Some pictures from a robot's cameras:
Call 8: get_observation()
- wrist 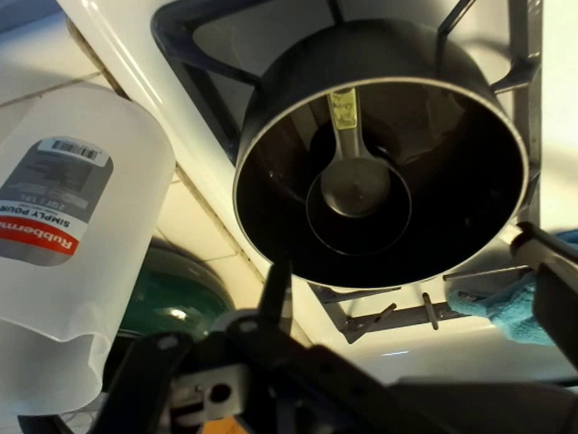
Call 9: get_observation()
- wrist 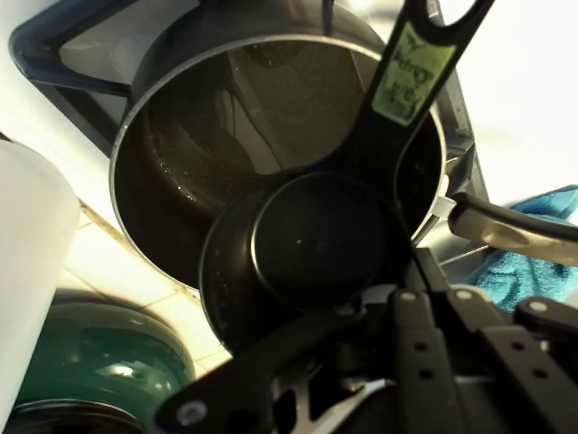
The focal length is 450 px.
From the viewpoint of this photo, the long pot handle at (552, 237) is 27.3 centimetres away.
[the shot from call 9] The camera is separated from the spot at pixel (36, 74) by 30.4 centimetres.
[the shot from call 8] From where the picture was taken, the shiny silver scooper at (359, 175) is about 39.0 centimetres away.
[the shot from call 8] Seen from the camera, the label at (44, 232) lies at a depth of 26.0 centimetres.
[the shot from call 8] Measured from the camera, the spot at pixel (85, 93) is 35.8 centimetres away.
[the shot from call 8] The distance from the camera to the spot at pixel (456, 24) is 31.4 centimetres.
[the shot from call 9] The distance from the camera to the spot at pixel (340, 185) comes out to 16.5 centimetres.
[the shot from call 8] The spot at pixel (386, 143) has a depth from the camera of 38.1 centimetres.
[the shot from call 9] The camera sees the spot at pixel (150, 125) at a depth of 30.4 centimetres.
